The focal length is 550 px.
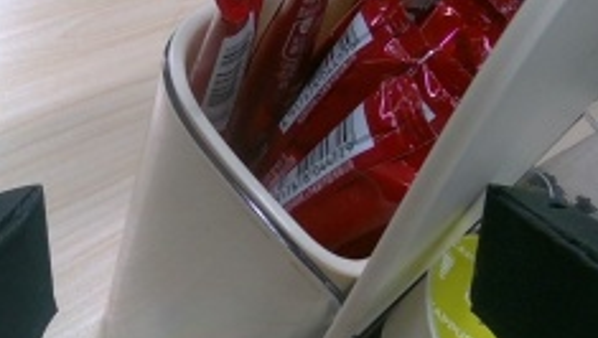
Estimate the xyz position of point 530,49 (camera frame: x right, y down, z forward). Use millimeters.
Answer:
(25, -13, 67)

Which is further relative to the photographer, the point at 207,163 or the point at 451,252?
the point at 451,252

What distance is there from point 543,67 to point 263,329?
75mm

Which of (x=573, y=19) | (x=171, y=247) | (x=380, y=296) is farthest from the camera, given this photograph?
(x=171, y=247)

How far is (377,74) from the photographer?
12.9 centimetres

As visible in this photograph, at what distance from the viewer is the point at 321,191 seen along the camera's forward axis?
12.0 cm

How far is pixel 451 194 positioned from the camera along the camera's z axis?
0.279 feet

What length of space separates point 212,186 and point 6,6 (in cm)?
26.9

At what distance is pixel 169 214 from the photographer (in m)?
0.132

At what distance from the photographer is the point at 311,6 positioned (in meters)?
0.132

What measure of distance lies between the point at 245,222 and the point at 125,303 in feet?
0.287

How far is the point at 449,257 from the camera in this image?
142mm

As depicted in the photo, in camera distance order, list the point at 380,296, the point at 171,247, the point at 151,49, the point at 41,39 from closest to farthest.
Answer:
the point at 380,296 → the point at 171,247 → the point at 41,39 → the point at 151,49

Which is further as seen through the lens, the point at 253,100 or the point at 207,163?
the point at 253,100

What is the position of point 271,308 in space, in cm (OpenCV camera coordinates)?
(-0.6, 2.9, 11.5)

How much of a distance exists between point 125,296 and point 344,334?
0.100 meters

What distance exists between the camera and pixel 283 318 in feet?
0.372

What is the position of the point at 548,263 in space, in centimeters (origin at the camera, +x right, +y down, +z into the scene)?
(3.4, 1.3, 8.3)

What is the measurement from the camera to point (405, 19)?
0.129 meters

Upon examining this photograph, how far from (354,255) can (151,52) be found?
0.250 metres

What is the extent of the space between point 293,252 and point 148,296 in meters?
0.075

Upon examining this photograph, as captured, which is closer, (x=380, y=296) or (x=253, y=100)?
(x=380, y=296)

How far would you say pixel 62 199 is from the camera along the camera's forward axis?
24.0 centimetres
